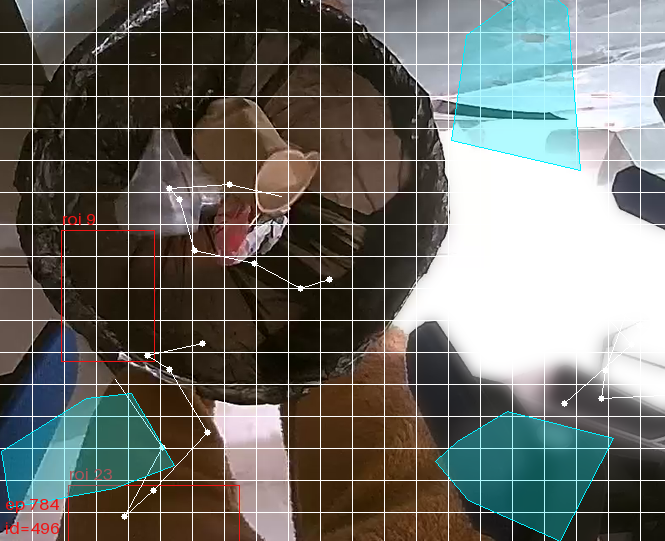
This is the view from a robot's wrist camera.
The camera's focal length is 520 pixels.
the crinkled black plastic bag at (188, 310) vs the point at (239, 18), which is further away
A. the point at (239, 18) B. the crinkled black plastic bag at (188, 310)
B
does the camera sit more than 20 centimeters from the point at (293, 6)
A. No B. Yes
B
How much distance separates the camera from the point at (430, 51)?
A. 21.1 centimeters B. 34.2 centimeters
B
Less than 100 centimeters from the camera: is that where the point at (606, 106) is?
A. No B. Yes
B
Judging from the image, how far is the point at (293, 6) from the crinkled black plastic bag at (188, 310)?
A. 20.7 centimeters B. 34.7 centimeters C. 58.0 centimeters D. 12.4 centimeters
A
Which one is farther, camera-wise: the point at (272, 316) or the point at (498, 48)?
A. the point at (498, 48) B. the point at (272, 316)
B
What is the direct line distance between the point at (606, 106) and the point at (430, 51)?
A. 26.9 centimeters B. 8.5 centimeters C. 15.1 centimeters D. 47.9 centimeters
A
